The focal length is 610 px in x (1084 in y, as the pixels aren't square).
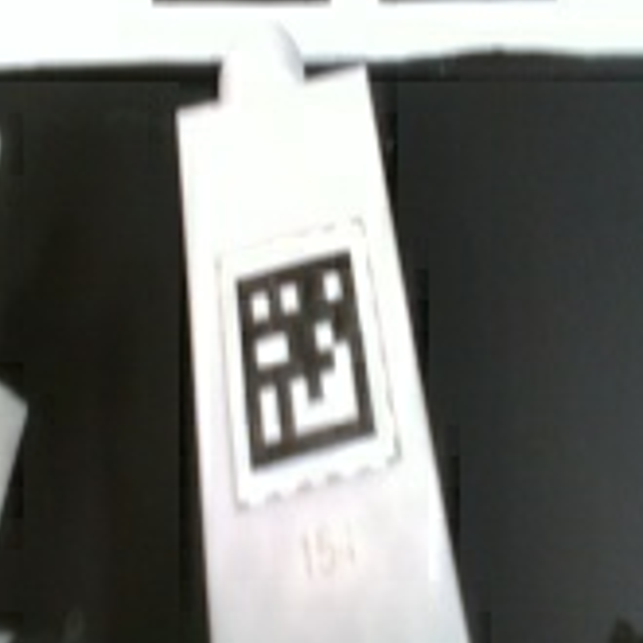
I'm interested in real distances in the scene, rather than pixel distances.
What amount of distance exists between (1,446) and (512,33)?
133 millimetres

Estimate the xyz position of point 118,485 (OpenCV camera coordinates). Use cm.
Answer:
(-4.2, 1.9, 12.7)

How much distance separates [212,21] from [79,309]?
0.057m

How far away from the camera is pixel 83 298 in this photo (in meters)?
0.140

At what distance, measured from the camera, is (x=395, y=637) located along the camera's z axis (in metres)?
0.083

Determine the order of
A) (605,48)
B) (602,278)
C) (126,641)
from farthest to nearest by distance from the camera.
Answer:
(605,48)
(602,278)
(126,641)

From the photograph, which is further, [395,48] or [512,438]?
[395,48]

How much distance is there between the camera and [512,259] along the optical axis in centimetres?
14.4

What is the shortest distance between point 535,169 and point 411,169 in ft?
0.099

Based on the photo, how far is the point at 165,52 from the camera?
16.2cm

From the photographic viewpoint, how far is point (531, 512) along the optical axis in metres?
0.126

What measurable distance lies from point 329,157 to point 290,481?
0.035 meters

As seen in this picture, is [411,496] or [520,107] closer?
[411,496]

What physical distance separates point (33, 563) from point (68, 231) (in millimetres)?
46

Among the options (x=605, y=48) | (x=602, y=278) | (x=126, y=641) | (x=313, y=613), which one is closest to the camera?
(x=313, y=613)

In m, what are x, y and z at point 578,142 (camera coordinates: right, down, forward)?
(0.063, -0.025, 0.154)

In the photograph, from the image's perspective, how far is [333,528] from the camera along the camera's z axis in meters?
0.087

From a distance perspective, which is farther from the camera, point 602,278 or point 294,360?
point 602,278

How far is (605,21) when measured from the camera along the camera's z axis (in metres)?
0.166

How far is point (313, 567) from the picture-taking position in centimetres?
8.5

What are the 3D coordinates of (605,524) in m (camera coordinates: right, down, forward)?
(0.058, 0.023, 0.126)

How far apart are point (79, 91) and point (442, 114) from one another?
92 mm

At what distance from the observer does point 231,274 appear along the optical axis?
100mm
